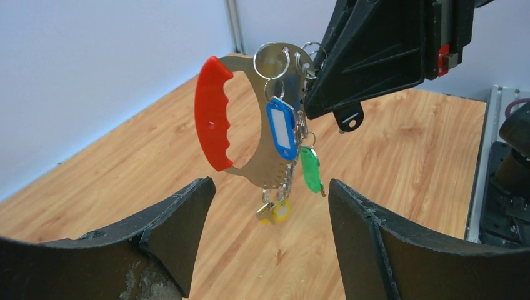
Question: The keys at 282,128 is on the left or the right of the end effector?
Answer: right

Question: Given the gripper's current pointing direction, how far ahead of the fingertips is the keys at 282,128 in cm?
Answer: 5.3

